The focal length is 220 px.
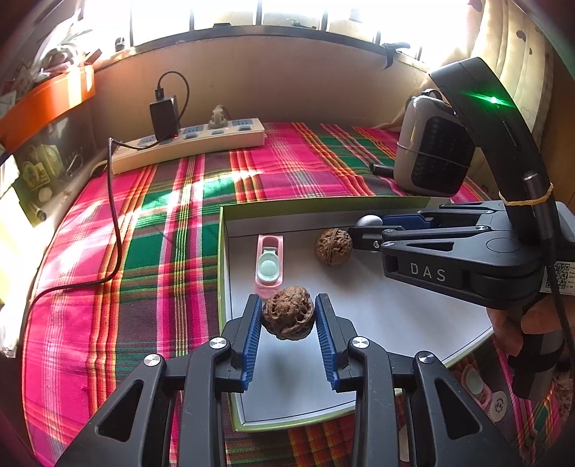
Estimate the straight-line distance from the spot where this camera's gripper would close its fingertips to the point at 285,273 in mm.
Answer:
36

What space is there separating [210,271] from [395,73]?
0.589 m

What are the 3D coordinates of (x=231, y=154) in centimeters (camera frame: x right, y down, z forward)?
(-7.9, -12.8, 28.9)

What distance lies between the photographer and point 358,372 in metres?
0.067

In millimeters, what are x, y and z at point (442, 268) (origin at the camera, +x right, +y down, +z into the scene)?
(68, 11, 80)

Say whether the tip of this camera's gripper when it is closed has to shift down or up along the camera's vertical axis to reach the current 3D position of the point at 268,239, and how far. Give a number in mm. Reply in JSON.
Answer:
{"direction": "up", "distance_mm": 39}

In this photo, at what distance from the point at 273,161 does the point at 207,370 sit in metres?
0.264

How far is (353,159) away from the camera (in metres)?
0.314

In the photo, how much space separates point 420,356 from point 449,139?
0.258 meters

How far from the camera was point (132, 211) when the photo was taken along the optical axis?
0.668ft

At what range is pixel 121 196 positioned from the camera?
22.2 centimetres

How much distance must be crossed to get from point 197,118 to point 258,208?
0.375m

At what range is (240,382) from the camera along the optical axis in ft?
0.212

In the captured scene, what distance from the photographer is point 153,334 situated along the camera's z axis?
0.407 ft

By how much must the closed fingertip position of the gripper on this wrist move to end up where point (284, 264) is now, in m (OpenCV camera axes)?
(-0.002, -0.019, 0.040)

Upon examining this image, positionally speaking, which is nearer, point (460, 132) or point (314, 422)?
point (314, 422)

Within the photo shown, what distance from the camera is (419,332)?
0.137 metres

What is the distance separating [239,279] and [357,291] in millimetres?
88

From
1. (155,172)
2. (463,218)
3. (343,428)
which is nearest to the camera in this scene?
(343,428)

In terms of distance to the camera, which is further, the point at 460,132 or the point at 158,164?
the point at 158,164

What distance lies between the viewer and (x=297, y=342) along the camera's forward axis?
5.16 inches

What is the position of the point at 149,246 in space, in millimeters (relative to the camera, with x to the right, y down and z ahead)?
(-125, 2, 173)

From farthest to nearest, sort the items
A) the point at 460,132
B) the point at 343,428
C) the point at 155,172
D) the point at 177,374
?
the point at 155,172 → the point at 460,132 → the point at 343,428 → the point at 177,374

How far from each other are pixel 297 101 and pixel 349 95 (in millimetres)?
127

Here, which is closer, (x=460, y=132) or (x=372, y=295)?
(x=372, y=295)

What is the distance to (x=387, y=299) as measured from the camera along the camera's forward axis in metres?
0.156

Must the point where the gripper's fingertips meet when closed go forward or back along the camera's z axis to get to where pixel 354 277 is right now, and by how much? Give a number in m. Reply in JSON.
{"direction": "forward", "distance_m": 0.036}
